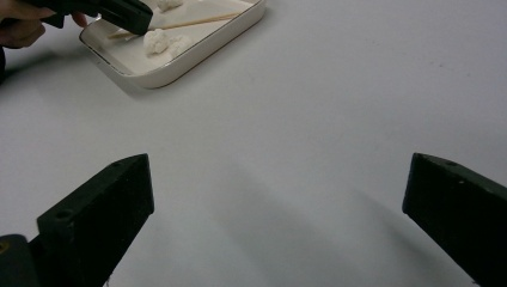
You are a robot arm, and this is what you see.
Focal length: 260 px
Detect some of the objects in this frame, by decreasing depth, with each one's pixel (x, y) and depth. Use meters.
1. wooden stick: [224, 17], 0.244 m
2. white rectangular tray: [126, 56], 0.238 m
3. white cotton ball: [156, 41], 0.220 m
4. white cotton ball: [178, 44], 0.209 m

